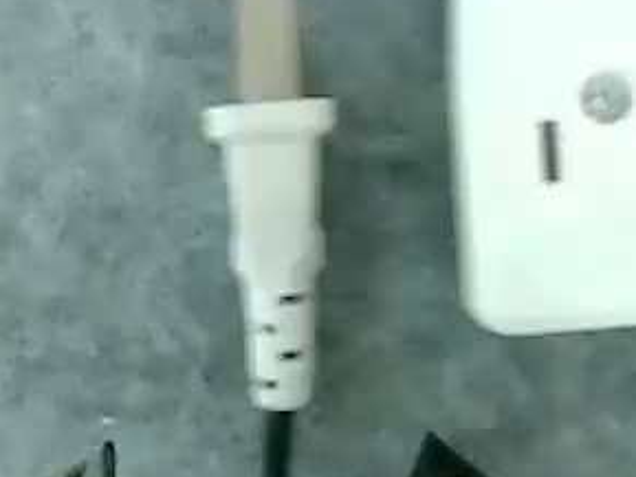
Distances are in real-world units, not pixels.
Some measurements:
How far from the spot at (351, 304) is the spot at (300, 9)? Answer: Somewhere around 4 cm.
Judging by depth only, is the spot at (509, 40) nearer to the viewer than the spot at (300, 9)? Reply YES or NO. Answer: YES
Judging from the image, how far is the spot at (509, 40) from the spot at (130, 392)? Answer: Approximately 7 cm.
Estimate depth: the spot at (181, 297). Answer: It's roughly 14 cm from the lens.
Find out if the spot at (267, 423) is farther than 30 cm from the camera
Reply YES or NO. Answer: NO
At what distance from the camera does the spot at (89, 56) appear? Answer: It's about 14 cm away.
